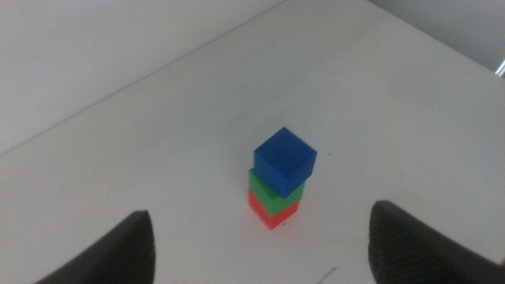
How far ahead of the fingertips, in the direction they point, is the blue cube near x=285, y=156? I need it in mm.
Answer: 250 mm.
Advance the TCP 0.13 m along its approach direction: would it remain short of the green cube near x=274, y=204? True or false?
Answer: True.
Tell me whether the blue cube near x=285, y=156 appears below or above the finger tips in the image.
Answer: Above.
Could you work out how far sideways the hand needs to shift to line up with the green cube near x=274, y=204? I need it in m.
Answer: Right by 0.022 m.
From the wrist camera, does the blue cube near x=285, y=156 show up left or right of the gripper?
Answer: Right.
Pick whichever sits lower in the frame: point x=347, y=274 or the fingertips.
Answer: Point x=347, y=274.
